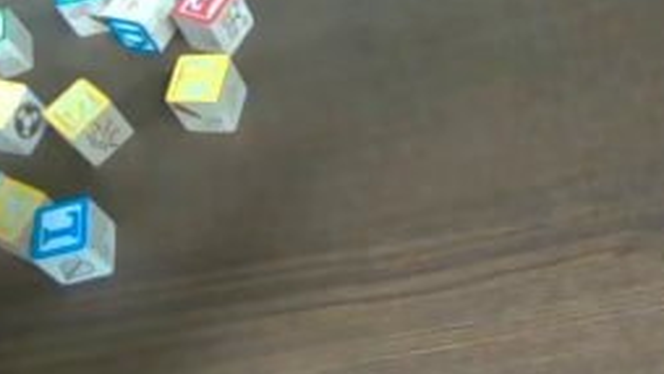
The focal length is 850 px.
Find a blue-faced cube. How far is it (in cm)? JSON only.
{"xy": [74, 247], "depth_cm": 41.3}
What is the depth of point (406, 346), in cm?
37.4
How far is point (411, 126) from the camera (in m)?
0.438
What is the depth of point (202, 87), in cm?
44.9
